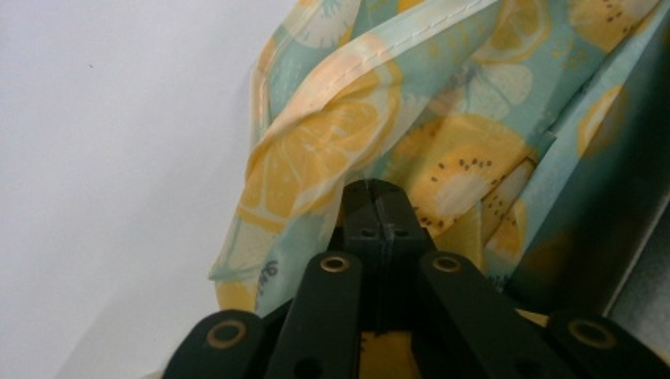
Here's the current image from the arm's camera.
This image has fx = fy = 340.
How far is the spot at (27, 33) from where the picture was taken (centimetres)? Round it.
I'd say 17 centimetres.

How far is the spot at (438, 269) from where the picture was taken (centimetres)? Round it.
I'd say 7 centimetres.

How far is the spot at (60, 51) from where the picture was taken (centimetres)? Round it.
I'd say 17 centimetres.

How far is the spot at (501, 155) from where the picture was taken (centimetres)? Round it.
I'd say 10 centimetres.

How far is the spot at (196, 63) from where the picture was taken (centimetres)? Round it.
I'd say 15 centimetres.

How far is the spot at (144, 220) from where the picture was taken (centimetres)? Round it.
I'd say 14 centimetres.

